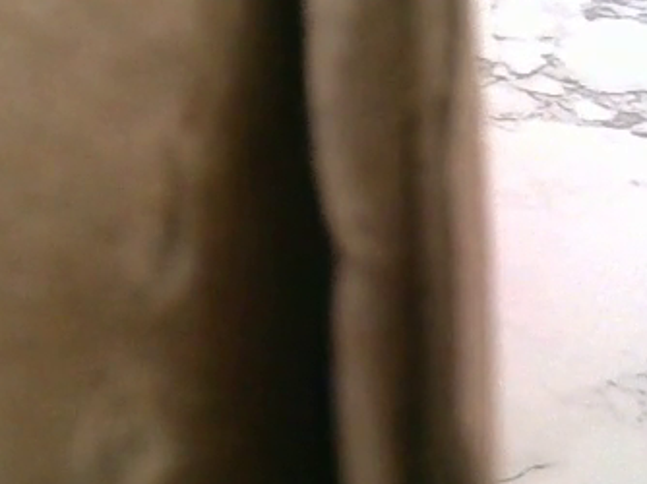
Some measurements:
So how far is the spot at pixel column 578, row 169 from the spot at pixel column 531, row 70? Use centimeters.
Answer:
3.1
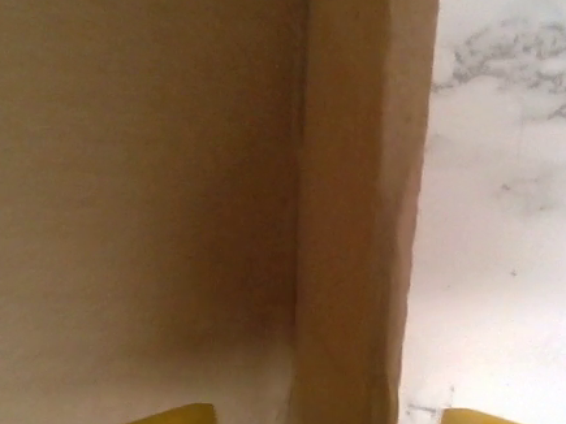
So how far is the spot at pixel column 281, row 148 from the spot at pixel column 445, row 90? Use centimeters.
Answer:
4.1
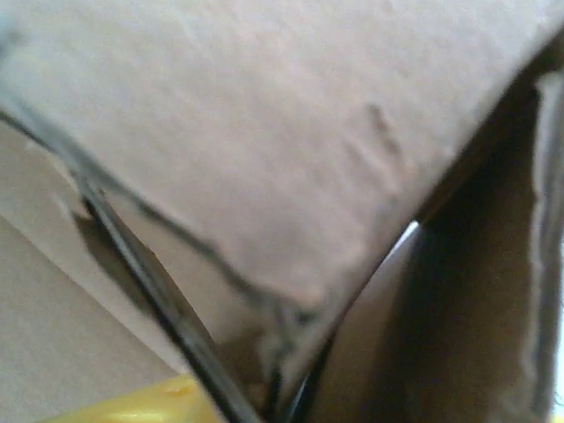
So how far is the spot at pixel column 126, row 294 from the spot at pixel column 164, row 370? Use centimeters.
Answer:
3.6
